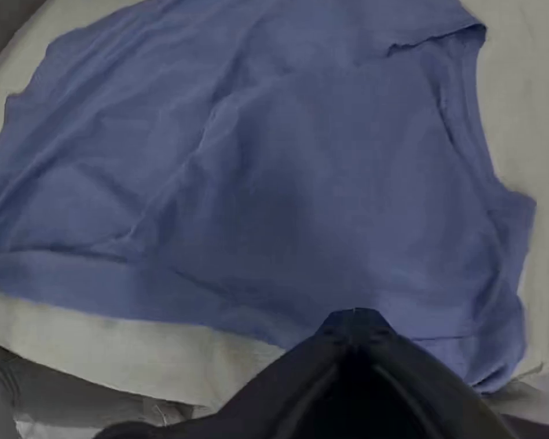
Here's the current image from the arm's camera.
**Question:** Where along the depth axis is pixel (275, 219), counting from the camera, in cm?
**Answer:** 20.7 cm

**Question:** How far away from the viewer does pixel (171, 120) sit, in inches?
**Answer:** 10.5 in

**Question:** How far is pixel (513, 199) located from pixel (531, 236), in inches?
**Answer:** 1.0 in

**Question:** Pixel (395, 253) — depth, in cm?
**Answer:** 17.8 cm

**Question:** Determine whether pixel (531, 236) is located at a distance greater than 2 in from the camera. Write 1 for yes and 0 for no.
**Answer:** 1

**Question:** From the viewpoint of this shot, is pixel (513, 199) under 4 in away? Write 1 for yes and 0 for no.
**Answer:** 0

